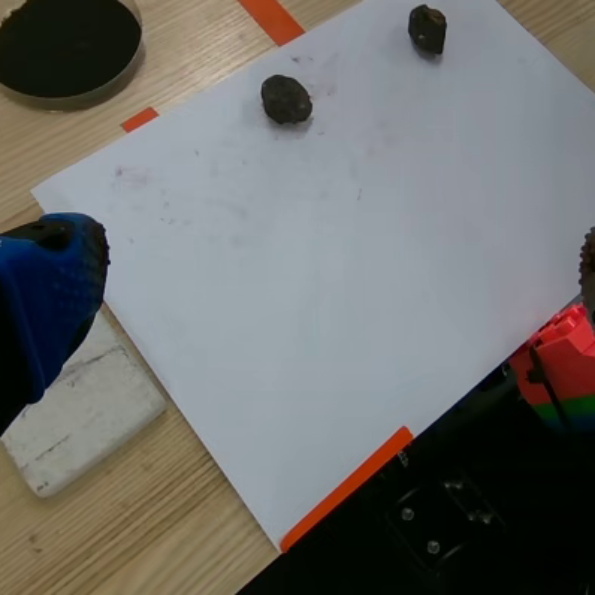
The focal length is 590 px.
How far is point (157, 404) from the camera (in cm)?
25.3
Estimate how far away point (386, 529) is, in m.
0.306
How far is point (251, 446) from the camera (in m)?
0.260
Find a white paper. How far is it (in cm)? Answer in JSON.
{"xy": [317, 281], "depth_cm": 29.1}
